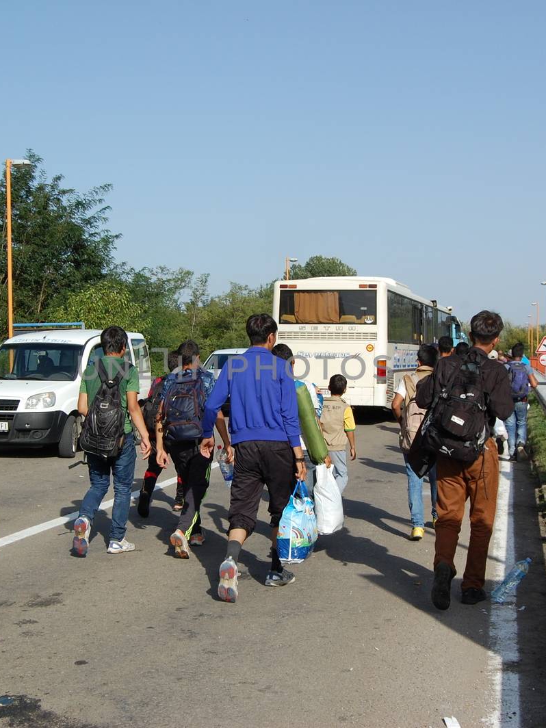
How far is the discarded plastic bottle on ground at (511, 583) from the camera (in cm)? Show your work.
Endpoints: (530, 557), (493, 602)
True size ~ 40.3 cm
Size in pixels = sqrt((530 - 493)**2 + (602 - 557)**2) = 58 px
Focal length ~ 950 px
Depth = focal length * true size / size in pixels = 950 * 40.3 / 58 = 660.1 cm
